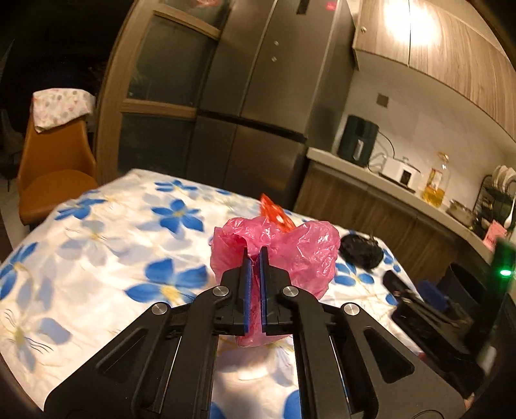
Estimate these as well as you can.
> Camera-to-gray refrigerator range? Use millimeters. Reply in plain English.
Estimated at 794mm.
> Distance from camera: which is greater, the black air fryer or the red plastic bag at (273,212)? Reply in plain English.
That's the black air fryer.
